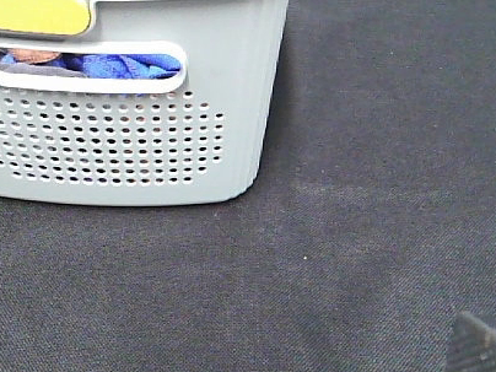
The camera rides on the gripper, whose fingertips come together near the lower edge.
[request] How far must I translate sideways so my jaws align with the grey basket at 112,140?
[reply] 60 millimetres left or so.
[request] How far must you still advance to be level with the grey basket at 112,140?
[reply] Approx. 298 millimetres.
